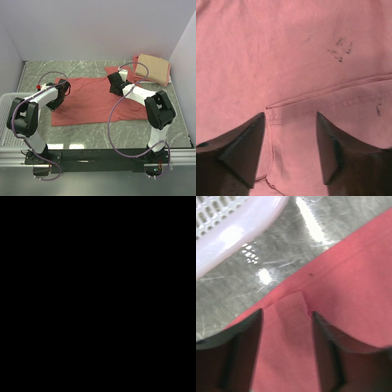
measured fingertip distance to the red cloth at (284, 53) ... 84 mm.
